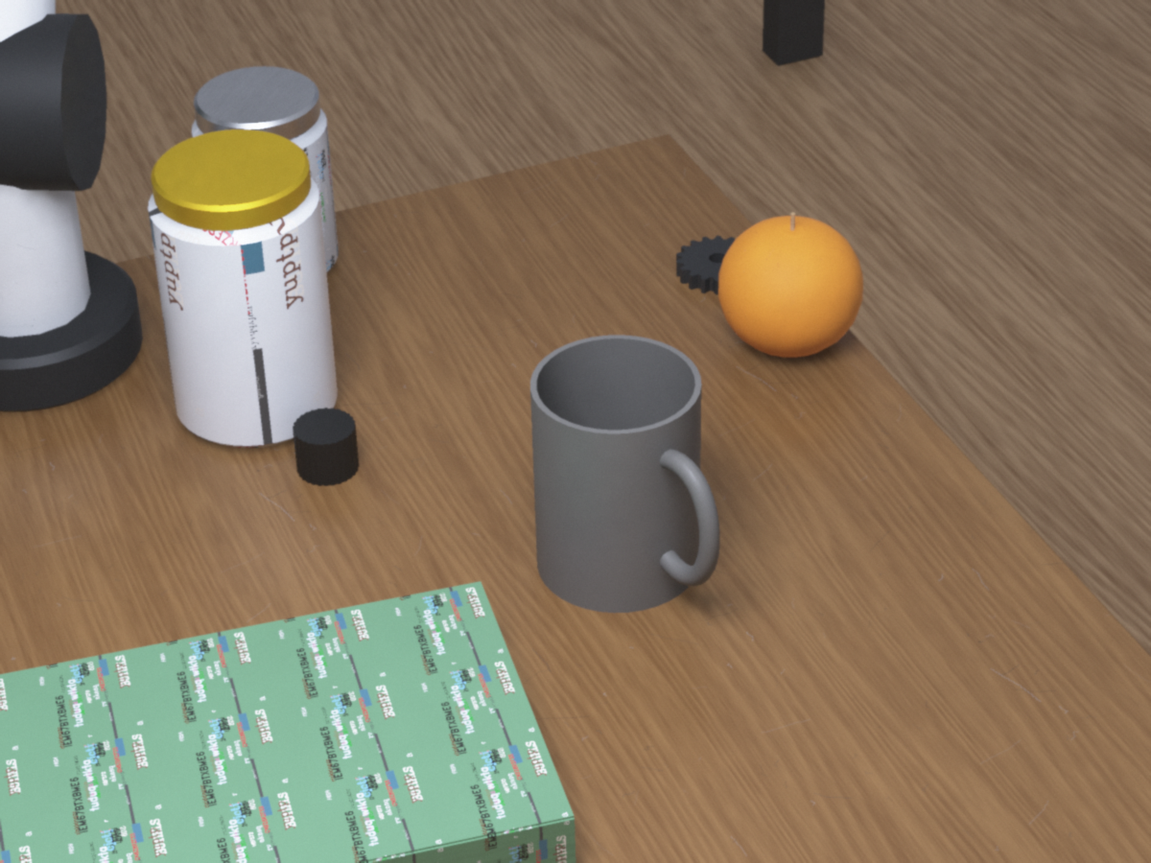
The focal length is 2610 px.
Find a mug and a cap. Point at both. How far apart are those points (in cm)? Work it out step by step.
Mug: pixel (621, 479), depth ≈ 123.3 cm
Cap: pixel (325, 447), depth ≈ 135.5 cm
Offset across the image ≈ 15.2 cm
Depth offset = 135.5 − 123.3 = 12.2 cm
Distance = √(offset across the image² + depth offset²) = √(15.2² + 12.2²) = 19.5 cm
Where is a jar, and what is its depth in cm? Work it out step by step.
Position in the image: (242, 286)
Opposite edges: (224, 131), (266, 445)
Size in pixels = √((266 − 224)² + (445 − 131)²) = 317 px
Physical size ≈ 16.7 cm
Depth = focal length × physical size / size in pixels = 2610 × 16.7 / 317 = 137.5 cm
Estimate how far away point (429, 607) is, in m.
1.237
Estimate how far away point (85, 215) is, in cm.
329.0
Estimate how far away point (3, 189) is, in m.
1.372
